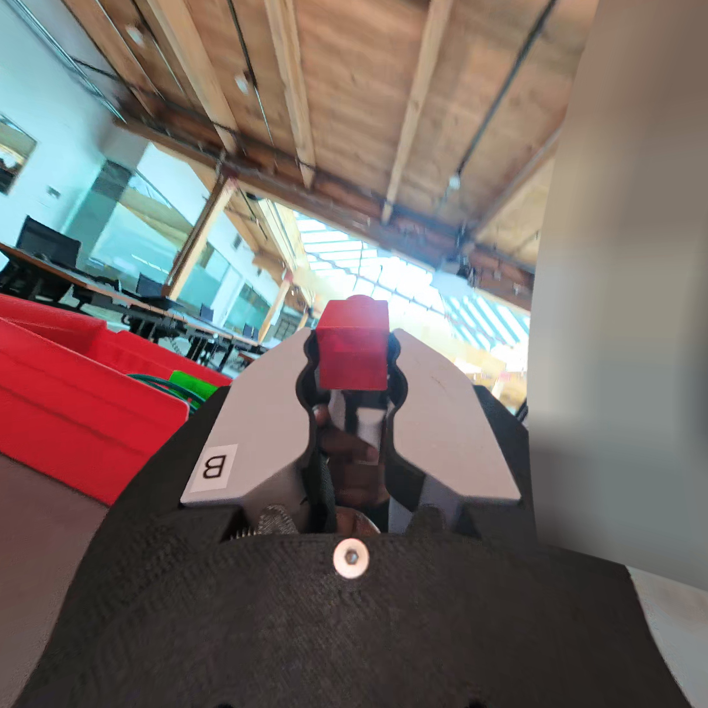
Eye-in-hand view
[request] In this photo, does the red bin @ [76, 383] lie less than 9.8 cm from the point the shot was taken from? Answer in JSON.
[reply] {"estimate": false}
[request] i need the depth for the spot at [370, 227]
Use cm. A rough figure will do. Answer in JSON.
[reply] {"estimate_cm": 447}
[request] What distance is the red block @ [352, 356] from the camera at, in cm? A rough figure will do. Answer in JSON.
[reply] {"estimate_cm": 13}
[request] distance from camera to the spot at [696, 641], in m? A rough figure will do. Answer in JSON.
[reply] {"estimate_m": 0.13}
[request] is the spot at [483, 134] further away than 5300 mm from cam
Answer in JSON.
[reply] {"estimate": false}
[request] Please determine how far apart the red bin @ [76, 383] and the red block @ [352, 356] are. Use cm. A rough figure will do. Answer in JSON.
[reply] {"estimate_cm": 25}
